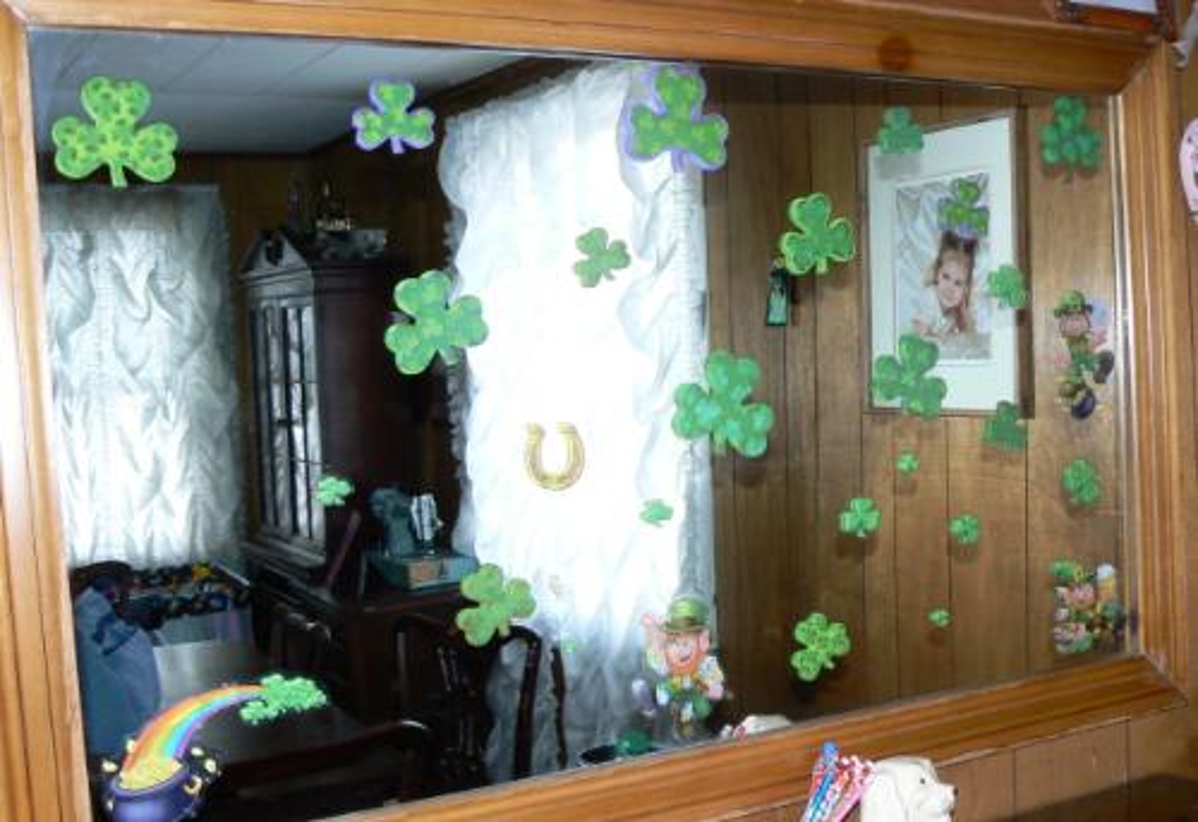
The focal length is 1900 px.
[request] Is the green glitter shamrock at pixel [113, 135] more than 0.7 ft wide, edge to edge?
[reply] no
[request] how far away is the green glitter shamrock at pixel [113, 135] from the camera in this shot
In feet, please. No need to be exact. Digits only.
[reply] 6
